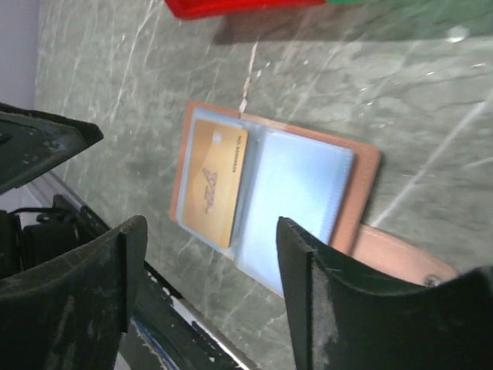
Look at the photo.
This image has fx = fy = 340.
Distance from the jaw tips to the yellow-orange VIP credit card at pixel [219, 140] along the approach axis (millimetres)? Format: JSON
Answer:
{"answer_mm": 94}
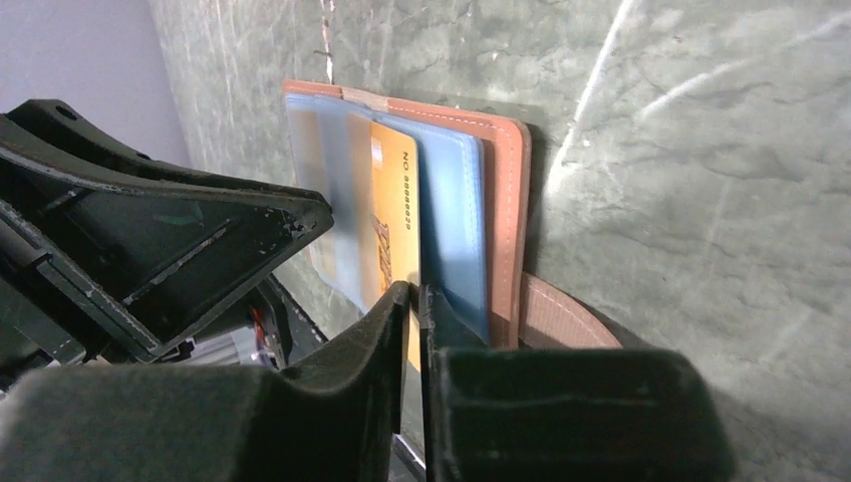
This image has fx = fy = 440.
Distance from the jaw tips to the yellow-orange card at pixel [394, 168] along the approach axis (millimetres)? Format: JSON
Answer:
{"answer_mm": 24}
